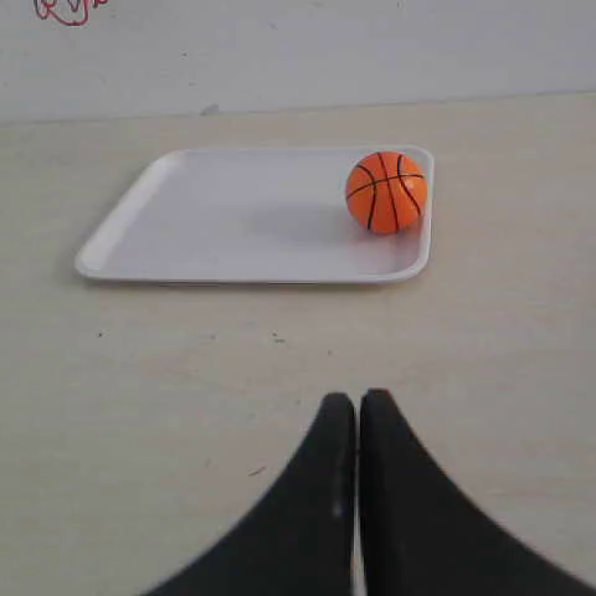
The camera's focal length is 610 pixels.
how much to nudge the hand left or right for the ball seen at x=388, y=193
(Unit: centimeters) Right 2.6 centimeters.
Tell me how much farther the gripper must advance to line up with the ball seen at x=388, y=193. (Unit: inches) Approx. 12.4 inches.
